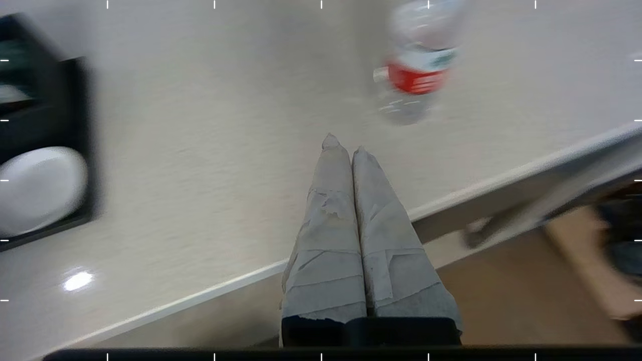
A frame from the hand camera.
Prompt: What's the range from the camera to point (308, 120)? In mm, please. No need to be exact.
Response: 357

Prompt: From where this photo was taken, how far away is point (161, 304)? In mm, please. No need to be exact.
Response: 294

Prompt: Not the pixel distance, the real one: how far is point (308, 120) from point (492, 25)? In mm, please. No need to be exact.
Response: 272

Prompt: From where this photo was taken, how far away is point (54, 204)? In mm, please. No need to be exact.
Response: 318

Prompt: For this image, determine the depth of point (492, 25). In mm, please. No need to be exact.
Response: 408

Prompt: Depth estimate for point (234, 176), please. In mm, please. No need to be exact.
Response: 330

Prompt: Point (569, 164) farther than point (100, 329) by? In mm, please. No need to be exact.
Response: 78

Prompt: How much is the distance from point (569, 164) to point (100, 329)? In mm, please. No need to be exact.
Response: 513

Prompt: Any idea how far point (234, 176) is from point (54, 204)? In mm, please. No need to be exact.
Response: 181

